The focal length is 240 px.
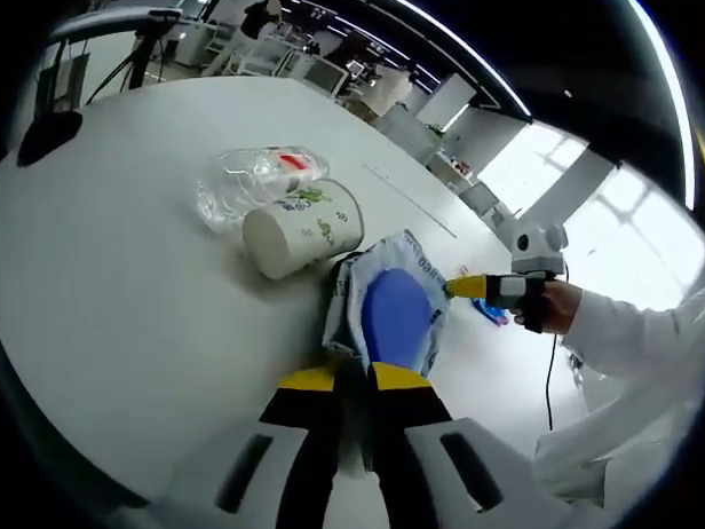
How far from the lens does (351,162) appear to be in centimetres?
46.2

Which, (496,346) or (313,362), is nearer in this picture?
(313,362)

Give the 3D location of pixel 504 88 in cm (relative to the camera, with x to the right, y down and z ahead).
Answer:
(274.5, -317.5, 283.7)

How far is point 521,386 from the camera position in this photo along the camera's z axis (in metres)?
0.319

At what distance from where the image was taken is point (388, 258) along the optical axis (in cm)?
19.4

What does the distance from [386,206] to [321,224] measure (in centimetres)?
26.8

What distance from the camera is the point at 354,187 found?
0.385 meters

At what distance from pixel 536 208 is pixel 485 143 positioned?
2.506 m

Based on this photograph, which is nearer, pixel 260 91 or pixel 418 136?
pixel 260 91

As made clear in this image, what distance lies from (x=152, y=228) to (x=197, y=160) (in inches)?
4.33

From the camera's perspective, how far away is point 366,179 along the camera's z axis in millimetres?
446

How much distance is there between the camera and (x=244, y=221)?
163 mm

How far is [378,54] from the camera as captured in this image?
235.0 centimetres

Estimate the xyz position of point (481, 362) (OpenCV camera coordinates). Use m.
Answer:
(0.181, 0.140, 0.286)

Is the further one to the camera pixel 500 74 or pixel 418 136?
pixel 500 74

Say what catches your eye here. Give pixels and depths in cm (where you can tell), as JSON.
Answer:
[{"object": "white table", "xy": [120, 295]}, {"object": "crushed clear bottle", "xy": [258, 175]}, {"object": "paper cup", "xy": [305, 227], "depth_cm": 15.9}]

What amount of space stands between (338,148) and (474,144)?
544.6cm

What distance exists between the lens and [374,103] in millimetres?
2247
